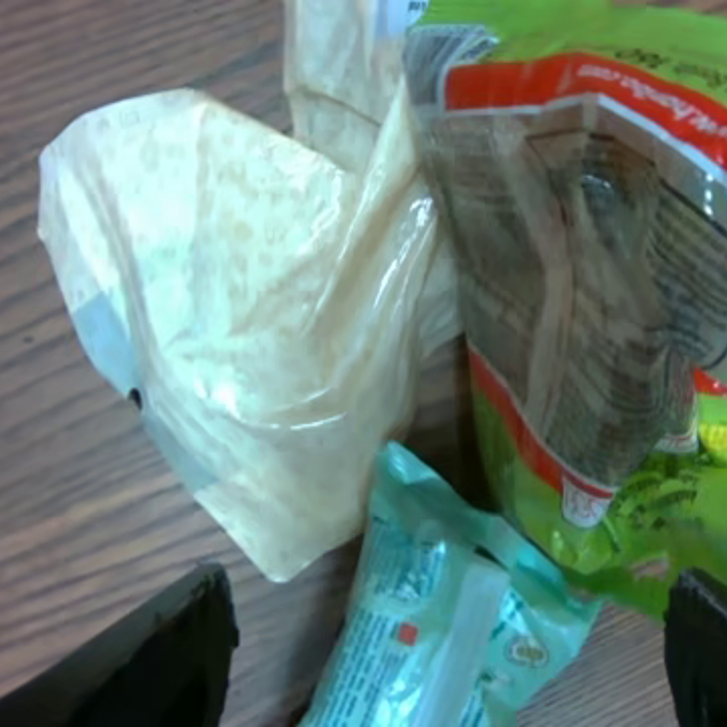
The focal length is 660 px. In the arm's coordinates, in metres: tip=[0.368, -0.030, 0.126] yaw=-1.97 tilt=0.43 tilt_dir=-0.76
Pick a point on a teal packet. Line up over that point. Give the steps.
Teal packet: at (427, 582)
Spot straight below the gripper: (402, 487)
Error right in the picture ≈ 0.006 m
Error up in the picture ≈ -0.021 m
Picture right, in the arm's axes = (cos(yaw), sin(yaw)) = (cos(-1.97), sin(-1.97)) = (-0.389, -0.921)
Picture up, in the arm's axes = (-sin(yaw), cos(yaw)) = (0.921, -0.389)
Move = error right * picture right + error up * picture up = 0.006 * (-0.389, -0.921) + (-0.021) * (0.921, -0.389) = (-0.022, 0.003) m
Target = tip + move = (0.368, -0.030) + (-0.022, 0.003) = (0.346, -0.027) m
Distance to move = sqrt((-0.022)^2 + 0.003^2) = 0.022 m
Already lined up (within 0.02 m)? 0.022 >= 0.02, so no
